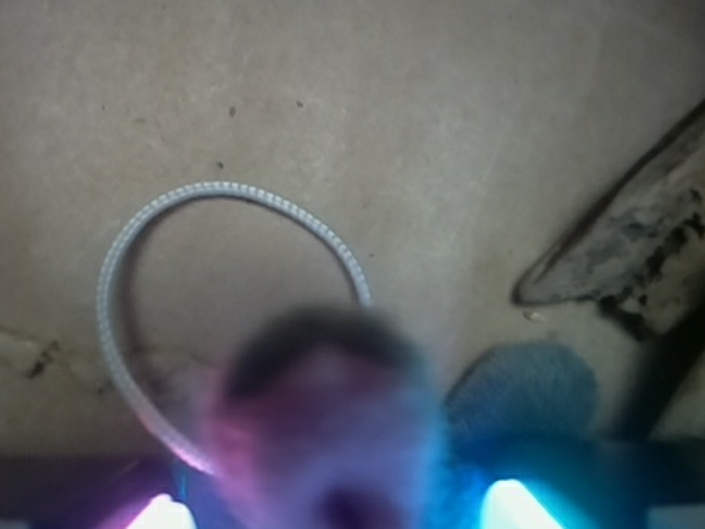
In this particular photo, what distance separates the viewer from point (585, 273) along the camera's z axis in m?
0.065

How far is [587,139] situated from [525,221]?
0.013m

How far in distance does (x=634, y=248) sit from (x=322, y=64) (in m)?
0.044

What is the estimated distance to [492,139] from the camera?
66mm

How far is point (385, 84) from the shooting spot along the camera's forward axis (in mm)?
64

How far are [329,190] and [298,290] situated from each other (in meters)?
0.013

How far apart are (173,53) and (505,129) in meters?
0.041

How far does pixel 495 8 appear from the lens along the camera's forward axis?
65mm

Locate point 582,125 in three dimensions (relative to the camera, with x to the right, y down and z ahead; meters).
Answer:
(0.029, -0.018, 0.067)

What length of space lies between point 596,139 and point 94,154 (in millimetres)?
63

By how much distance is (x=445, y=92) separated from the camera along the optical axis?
0.065m

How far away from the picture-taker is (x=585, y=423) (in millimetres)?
69

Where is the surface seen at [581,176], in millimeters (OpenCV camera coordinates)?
(29, -11, 68)

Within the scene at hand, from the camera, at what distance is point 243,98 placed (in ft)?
0.207

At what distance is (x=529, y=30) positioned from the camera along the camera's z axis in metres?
0.066

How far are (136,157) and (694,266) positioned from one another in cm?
7.0

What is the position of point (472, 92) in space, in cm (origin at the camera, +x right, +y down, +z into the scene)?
(1.5, -2.1, 6.5)

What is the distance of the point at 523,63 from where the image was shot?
6.6cm
